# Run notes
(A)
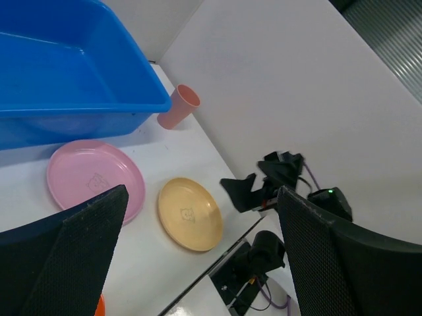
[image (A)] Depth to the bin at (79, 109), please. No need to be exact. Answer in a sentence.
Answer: I'd say 42 centimeters.
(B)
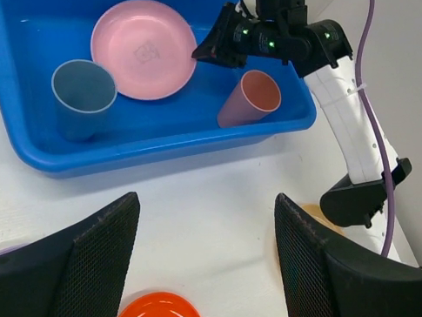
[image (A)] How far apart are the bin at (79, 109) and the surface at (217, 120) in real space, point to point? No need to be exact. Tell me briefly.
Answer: roughly 59 centimeters
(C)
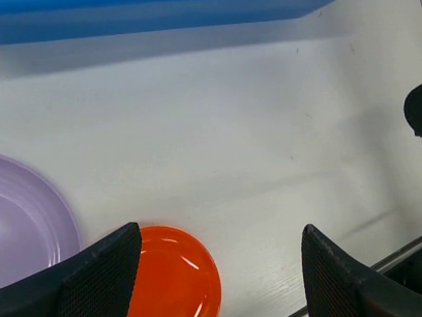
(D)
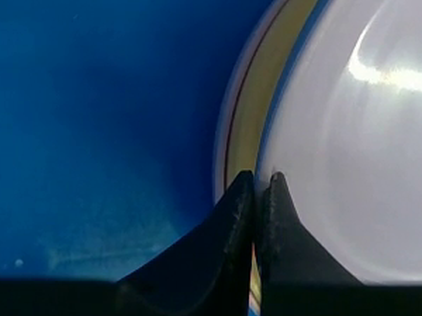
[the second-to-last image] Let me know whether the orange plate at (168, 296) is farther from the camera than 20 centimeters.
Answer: yes
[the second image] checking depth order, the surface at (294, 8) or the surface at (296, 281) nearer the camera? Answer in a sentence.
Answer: The nearer one is the surface at (296, 281).
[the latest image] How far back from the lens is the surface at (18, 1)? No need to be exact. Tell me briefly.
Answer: Somewhere near 19 centimeters.
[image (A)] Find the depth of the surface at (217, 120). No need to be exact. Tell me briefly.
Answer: Estimated at 95 centimeters.
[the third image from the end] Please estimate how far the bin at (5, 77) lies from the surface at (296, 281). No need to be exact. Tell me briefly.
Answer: Approximately 45 centimeters.
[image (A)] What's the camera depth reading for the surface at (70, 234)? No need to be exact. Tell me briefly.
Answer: Depth: 9 centimeters.
